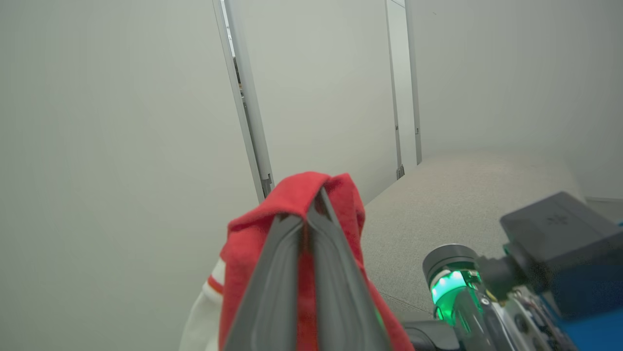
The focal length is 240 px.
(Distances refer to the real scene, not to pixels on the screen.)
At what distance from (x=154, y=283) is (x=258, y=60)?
25.76 inches

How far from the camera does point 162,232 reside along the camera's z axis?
0.56m

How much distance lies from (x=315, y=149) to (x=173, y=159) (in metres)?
0.52

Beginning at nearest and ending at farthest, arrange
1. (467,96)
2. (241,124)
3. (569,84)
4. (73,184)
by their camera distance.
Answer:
(73,184)
(241,124)
(569,84)
(467,96)

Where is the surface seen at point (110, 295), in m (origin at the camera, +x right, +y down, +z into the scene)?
(-0.424, 0.269, 0.481)

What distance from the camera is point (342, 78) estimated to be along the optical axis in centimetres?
104.1

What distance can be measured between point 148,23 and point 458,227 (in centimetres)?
83.1

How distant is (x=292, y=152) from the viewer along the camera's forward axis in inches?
33.60

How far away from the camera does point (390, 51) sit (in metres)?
1.25

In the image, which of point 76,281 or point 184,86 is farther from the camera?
point 184,86

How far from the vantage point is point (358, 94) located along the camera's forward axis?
114.1cm

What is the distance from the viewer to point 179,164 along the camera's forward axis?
576 mm

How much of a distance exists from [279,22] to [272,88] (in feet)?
0.70

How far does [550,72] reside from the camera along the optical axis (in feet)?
2.76

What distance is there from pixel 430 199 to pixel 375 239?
25.0cm

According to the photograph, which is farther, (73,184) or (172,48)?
(172,48)

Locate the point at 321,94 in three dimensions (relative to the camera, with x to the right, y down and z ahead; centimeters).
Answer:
(4.0, -28.9, 94.1)

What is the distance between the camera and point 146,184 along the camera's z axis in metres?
0.53

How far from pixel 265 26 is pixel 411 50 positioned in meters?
0.77

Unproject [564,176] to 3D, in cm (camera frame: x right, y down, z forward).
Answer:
(81.4, 2.8, 73.0)

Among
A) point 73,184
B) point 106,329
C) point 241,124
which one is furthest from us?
point 241,124

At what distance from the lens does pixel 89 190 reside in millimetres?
450

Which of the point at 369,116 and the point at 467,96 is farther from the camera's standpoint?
the point at 369,116
